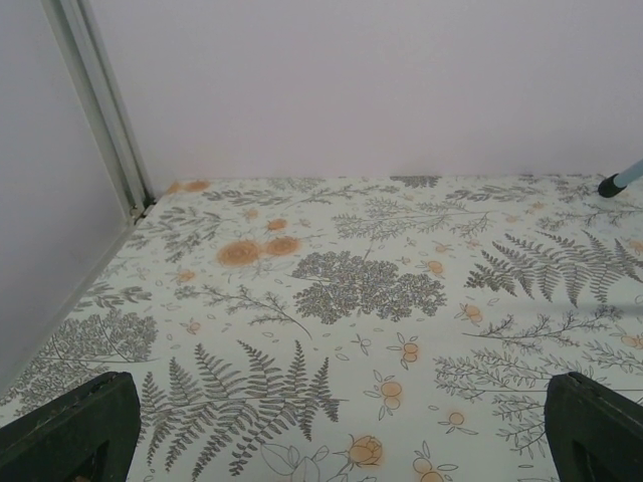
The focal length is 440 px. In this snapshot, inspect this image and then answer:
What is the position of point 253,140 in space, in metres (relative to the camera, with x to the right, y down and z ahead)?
(-0.078, -0.117, 0.507)

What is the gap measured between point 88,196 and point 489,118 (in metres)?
0.440

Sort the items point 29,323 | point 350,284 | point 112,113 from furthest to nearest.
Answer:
point 112,113 → point 29,323 → point 350,284

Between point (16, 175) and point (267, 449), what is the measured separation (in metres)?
0.318

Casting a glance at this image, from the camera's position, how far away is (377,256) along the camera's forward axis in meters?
0.390

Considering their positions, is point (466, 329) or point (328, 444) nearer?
point (328, 444)

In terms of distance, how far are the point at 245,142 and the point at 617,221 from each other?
397 millimetres

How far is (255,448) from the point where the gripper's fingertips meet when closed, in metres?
0.182

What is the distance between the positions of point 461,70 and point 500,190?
133 millimetres

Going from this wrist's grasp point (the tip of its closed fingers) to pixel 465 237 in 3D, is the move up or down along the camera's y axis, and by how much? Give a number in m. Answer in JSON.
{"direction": "up", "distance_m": 0.038}

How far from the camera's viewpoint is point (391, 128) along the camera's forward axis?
480 mm

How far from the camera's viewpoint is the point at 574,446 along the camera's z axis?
8.2cm

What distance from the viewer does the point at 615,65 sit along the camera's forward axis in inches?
16.39

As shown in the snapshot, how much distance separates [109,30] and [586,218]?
51.6cm

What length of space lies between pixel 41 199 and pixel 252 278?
21.5 centimetres

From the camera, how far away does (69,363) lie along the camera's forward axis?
31.4cm

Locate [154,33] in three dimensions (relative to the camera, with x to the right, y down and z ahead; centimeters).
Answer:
(-17.2, -21.4, 44.9)

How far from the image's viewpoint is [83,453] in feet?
0.257

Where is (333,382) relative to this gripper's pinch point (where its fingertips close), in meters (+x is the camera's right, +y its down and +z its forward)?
(0.003, 0.058, 0.188)

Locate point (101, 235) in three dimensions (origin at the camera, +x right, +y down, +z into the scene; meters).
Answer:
(-0.247, -0.006, 0.494)

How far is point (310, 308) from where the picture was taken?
341 mm

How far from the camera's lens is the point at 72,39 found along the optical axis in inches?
17.14

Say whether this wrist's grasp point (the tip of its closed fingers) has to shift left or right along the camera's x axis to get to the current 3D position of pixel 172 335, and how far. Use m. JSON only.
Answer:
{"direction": "left", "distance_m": 0.116}

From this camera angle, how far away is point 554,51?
1.364ft

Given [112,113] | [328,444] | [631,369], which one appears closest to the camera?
[328,444]

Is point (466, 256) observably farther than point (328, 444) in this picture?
Yes
